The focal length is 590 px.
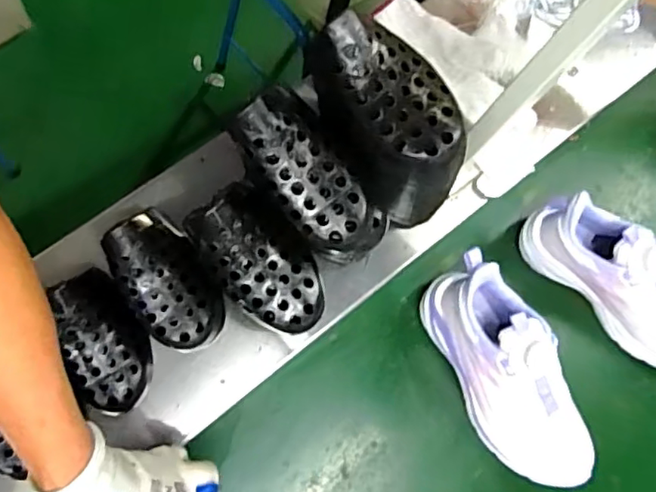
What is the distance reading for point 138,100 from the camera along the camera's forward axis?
1962 mm

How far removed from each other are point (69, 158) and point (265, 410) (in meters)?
1.61

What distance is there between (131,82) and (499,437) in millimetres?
1791

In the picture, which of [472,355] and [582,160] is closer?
[472,355]

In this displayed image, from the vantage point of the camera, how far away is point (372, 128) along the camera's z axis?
47.1 cm

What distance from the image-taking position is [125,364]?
51.9 cm

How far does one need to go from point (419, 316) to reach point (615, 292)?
18.5 centimetres

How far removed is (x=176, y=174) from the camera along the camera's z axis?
2.064 ft

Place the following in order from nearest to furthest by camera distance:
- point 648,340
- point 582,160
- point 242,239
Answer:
point 242,239
point 648,340
point 582,160

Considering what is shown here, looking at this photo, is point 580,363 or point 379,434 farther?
point 580,363

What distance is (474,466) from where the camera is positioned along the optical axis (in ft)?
2.01

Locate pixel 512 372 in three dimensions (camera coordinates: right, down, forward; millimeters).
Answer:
(159, 111, 566)

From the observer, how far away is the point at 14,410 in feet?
1.17

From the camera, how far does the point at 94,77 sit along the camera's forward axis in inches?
78.50

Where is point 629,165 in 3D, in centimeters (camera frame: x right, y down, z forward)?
(35.3, -10.0, 76.0)

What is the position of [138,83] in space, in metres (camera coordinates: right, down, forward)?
(-0.677, -0.575, 1.971)

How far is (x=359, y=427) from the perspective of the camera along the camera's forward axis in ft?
2.00

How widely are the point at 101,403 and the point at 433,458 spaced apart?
32.2cm

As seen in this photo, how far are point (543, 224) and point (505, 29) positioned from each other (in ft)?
0.79

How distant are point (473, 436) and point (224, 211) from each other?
34.7 cm

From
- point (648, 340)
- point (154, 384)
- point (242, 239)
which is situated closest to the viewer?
point (242, 239)

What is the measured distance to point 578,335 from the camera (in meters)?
0.69

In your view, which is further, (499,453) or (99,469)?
(499,453)
